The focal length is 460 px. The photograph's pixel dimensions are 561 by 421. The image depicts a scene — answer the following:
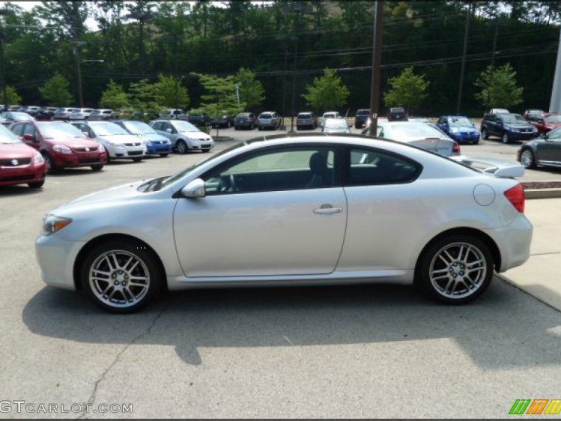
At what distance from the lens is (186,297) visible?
457 cm

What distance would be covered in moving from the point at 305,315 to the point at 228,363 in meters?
1.01

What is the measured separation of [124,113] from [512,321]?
113ft

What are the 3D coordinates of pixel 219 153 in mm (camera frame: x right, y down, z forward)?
(-602, -563, 4527)

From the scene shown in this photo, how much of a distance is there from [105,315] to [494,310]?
3.53 meters

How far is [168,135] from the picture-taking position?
22682mm

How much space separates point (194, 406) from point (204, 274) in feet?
4.69

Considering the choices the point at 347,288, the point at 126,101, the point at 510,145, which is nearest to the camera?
the point at 347,288

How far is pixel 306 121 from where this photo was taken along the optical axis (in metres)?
42.5

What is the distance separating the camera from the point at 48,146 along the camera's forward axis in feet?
46.0

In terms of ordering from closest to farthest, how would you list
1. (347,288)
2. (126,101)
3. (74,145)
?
(347,288)
(74,145)
(126,101)

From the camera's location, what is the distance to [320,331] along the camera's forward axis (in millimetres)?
3828

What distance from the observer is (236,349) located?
3.55 metres

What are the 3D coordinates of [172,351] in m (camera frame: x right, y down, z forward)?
(-0.82, 1.08, 3.52)

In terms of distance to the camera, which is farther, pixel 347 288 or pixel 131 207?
pixel 347 288

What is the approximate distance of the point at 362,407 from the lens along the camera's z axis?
9.25 ft

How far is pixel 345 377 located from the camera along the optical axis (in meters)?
3.13

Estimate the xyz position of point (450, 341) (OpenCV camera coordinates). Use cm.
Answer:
(134, 103, 363)

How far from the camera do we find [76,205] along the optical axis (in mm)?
4367

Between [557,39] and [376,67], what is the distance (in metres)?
87.7

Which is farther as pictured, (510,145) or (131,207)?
(510,145)

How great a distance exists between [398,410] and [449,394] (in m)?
0.40

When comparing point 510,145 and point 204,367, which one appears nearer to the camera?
point 204,367
